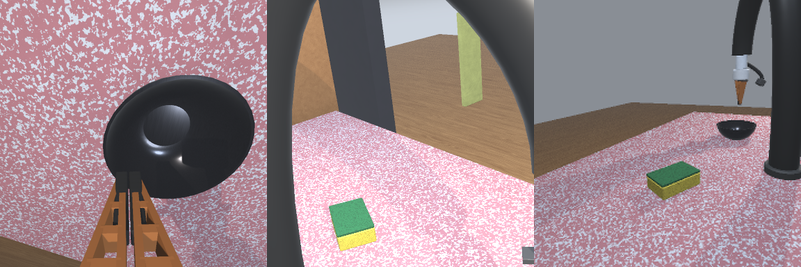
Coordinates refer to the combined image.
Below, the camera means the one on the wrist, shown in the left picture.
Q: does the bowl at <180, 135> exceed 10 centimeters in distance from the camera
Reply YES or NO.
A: YES
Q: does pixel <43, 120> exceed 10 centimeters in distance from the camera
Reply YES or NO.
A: YES
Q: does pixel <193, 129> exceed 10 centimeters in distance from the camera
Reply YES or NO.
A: YES
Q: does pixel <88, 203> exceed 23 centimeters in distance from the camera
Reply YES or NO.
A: YES
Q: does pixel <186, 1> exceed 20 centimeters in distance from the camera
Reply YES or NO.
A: NO
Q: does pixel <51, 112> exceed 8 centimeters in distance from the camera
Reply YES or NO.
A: YES
